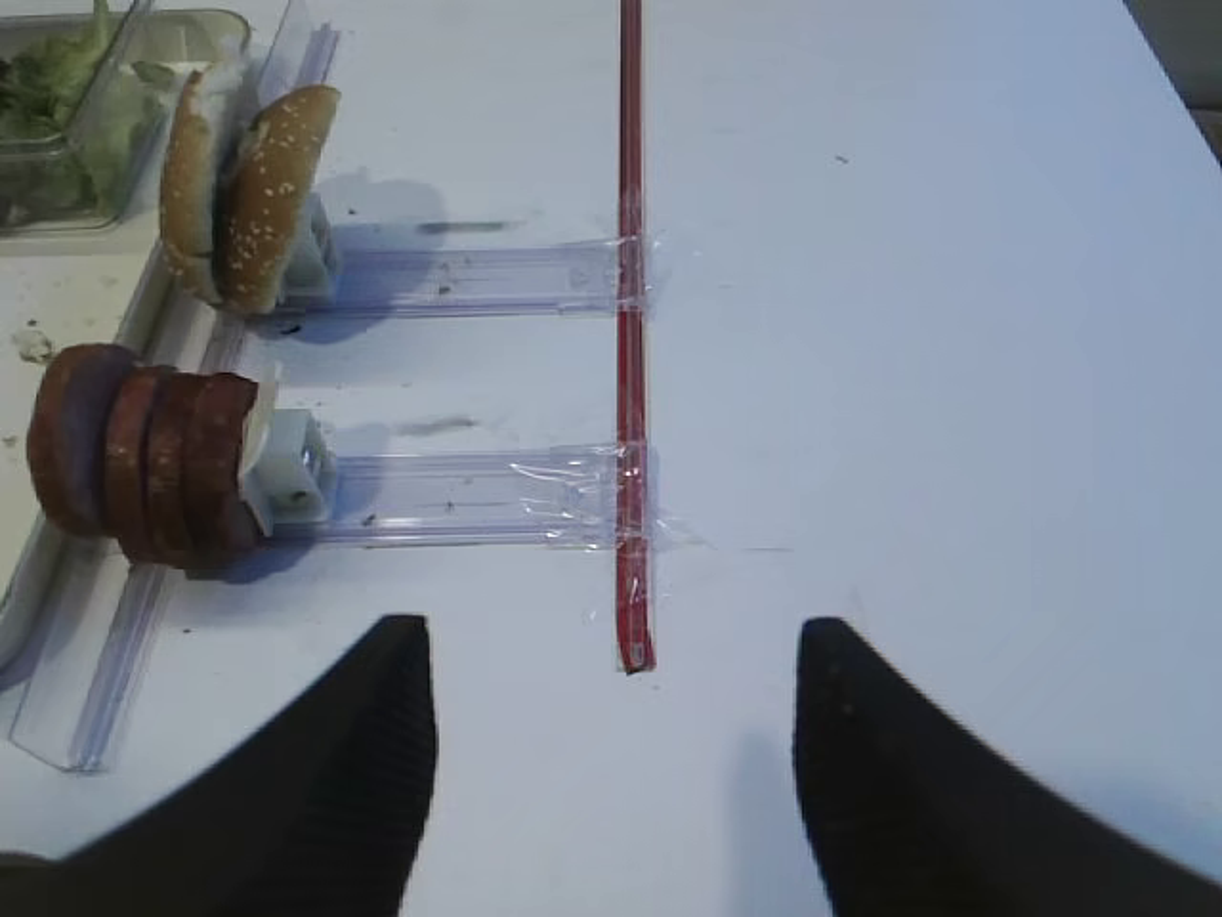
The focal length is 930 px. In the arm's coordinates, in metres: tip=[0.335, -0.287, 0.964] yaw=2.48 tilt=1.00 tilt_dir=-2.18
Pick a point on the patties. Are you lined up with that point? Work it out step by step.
Patties: at (155, 476)
Spot straight below the gripper: (659, 900)
Gap right in the picture ≈ -0.140 m
Gap up in the picture ≈ 0.104 m
Picture right, in the arm's axes = (cos(yaw), sin(yaw)) = (cos(2.48), sin(2.48)) = (-0.789, 0.614)
Picture up, in the arm's axes = (-sin(yaw), cos(yaw)) = (-0.614, -0.789)
Move = gap right × picture right + gap up × picture up = -0.140 × (-0.789, 0.614) + 0.104 × (-0.614, -0.789) = (0.047, -0.168) m
Target = tip + move = (0.335, -0.287) + (0.047, -0.168) = (0.382, -0.455) m
Distance to move = √(0.047² + (-0.168)²) = 0.174 m
Lined up (within 0.02 m)? 0.174 ≥ 0.02, so no
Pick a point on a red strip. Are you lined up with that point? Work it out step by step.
Red strip: at (631, 344)
Spot straight below the gripper: (659, 900)
Gap right in the picture ≈ -0.005 m
Gap up in the picture ≈ 0.199 m
Picture right, in the arm's axes = (cos(yaw), sin(yaw)) = (cos(2.48), sin(2.48)) = (-0.789, 0.614)
Picture up, in the arm's axes = (-sin(yaw), cos(yaw)) = (-0.614, -0.789)
Move = gap right × picture right + gap up × picture up = -0.005 × (-0.789, 0.614) + 0.199 × (-0.614, -0.789) = (-0.118, -0.160) m
Target = tip + move = (0.335, -0.287) + (-0.118, -0.160) = (0.217, -0.447) m
Distance to move = √((-0.118)² + (-0.160)²) = 0.199 m
Lined up (within 0.02 m)? 0.199 ≥ 0.02, so no
